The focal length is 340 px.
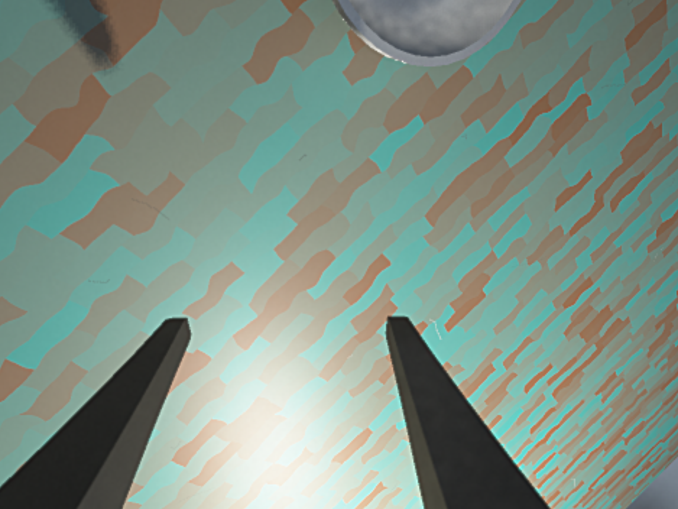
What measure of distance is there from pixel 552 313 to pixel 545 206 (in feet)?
0.293

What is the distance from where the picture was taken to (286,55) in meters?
0.121

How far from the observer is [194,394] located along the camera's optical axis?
6.51 inches

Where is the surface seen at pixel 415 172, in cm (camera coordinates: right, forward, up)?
(3.7, 16.5, 4.0)

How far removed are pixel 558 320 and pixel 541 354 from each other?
0.099 ft

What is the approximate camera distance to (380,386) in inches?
8.51

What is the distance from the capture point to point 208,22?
107 millimetres

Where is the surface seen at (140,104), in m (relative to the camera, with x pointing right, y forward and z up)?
(-0.069, 0.109, 0.052)

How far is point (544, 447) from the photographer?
0.336 m

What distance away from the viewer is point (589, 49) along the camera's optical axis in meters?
0.176

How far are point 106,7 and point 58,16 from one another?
14 millimetres

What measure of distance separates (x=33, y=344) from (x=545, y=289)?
28.3 cm

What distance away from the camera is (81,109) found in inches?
4.07

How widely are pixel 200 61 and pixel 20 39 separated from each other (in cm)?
5.1

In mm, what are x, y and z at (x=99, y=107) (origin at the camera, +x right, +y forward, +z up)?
(-81, 105, 49)

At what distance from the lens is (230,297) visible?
5.99 inches

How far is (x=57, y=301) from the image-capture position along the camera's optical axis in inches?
4.89
